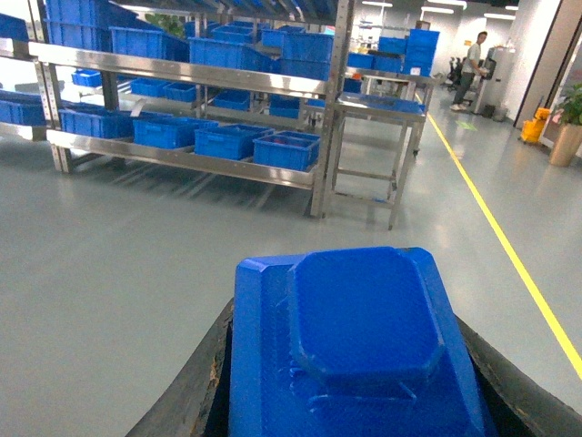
Q1. How far away from the viewer does the spot at pixel (520, 385) sit in centimeters? Round it. Just the number.
A1. 7

Q2. The spot at pixel (173, 136) closer than the spot at pixel (320, 284)?
A2. no

Q3. which one is more distant the spot at pixel (148, 42) or the spot at pixel (437, 378)
A3. spot at pixel (148, 42)

